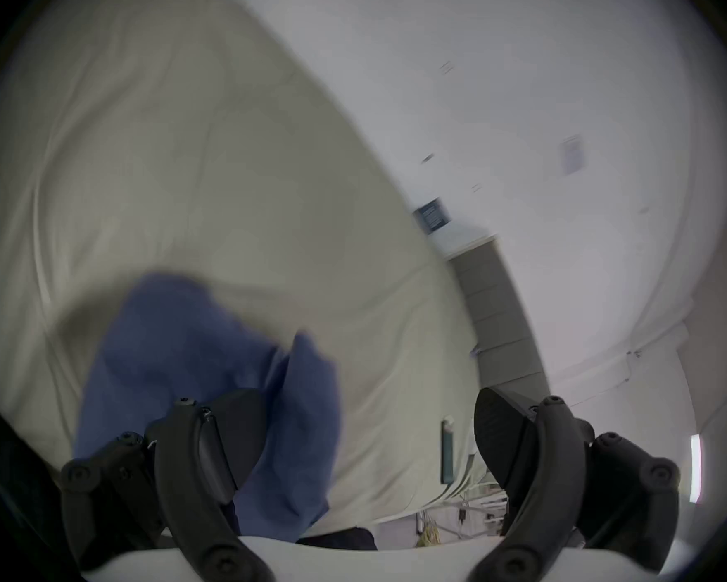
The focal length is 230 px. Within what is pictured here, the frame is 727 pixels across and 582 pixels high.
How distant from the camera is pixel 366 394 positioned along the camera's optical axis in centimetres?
33.1

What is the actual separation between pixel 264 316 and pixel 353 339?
15.5cm

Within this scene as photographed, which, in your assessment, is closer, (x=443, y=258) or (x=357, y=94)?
(x=357, y=94)

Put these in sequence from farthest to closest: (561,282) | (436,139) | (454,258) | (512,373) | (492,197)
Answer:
1. (561,282)
2. (454,258)
3. (492,197)
4. (436,139)
5. (512,373)

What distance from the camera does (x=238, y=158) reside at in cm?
24.5

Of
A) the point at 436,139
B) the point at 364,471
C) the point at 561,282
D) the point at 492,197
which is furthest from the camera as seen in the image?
the point at 561,282

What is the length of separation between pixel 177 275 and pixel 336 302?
0.220 m

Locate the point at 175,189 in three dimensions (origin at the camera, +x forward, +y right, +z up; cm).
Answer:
(16.6, -18.4, 9.6)

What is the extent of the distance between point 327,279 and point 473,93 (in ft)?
3.486

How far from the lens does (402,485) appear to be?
309 millimetres

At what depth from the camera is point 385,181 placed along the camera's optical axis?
93.3 centimetres

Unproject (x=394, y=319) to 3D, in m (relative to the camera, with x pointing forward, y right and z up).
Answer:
(0.489, 0.065, -0.060)

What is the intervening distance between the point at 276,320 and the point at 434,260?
98.3cm

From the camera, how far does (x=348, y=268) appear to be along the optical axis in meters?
0.399

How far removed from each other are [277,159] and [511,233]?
1432 millimetres

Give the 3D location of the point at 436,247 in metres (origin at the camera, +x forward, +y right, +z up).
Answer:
(1.394, 0.455, 0.267)

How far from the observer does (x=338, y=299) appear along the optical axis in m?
0.348

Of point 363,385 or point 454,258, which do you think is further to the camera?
point 454,258

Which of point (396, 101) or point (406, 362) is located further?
point (396, 101)

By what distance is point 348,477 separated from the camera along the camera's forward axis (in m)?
0.240

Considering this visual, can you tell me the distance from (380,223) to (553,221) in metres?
1.308

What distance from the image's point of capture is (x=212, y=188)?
0.205 meters

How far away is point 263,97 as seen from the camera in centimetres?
31.8
